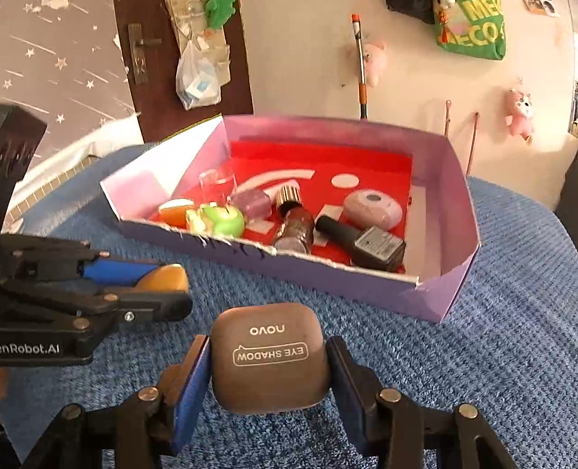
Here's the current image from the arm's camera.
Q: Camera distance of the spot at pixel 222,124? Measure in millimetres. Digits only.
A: 384
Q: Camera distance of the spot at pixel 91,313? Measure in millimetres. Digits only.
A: 92
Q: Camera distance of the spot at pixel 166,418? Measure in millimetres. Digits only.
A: 59
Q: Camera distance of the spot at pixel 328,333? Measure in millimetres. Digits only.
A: 161
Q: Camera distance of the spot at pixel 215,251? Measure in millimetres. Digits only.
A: 201
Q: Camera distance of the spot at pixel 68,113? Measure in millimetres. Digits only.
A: 543
